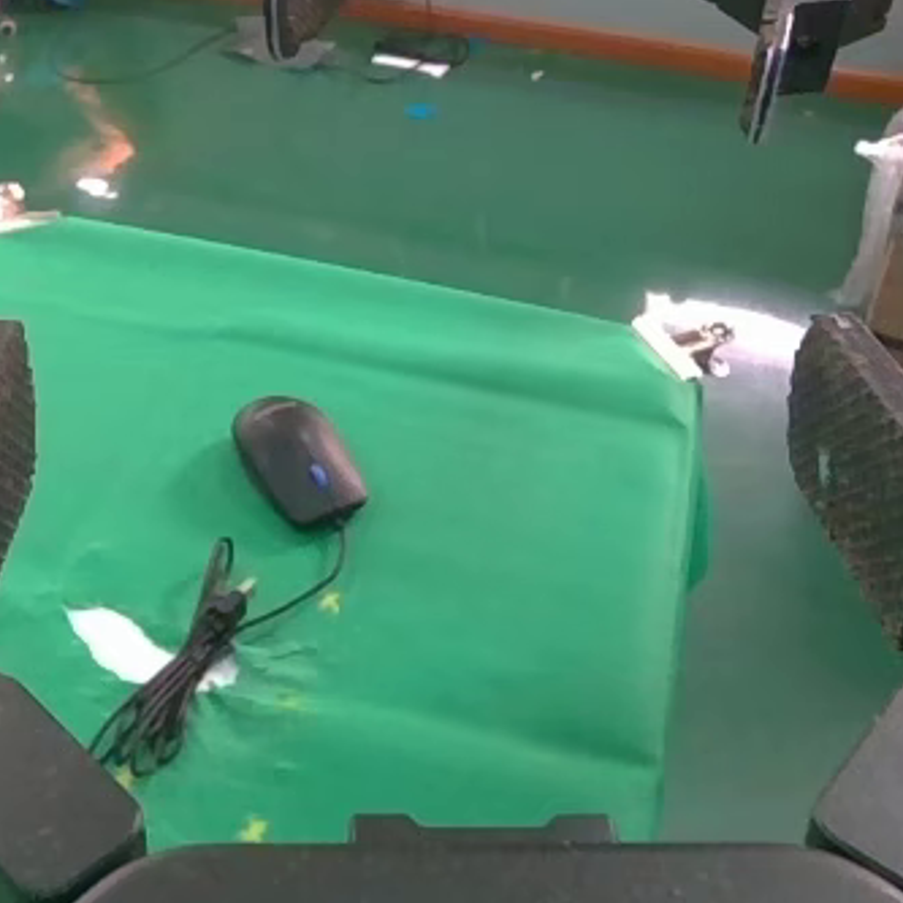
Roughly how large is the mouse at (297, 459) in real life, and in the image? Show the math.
Actual size ≈ 9.3 cm
Edge pixels: (262, 400), (337, 525)
Size in the image = √((337 − 262)² + (525 − 400)²) = 146 px
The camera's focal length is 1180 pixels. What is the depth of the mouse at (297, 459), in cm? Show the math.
Depth = focal length × actual size ÷ size in the image = 1180 × 9.3 ÷ 146 = 75.2 cm
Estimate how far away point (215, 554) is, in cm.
68.2
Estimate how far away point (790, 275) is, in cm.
236.6
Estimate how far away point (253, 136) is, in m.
2.851
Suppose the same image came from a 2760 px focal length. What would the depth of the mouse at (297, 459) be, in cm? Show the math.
Depth = focal length × actual size ÷ size in the image = 2760 × 9.3 ÷ 146 = 175.8 cm
